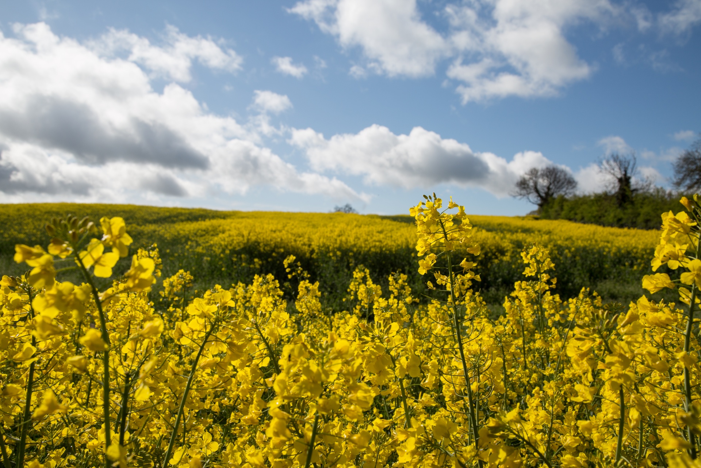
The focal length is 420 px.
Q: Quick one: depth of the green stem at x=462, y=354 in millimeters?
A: Roughly 719 mm
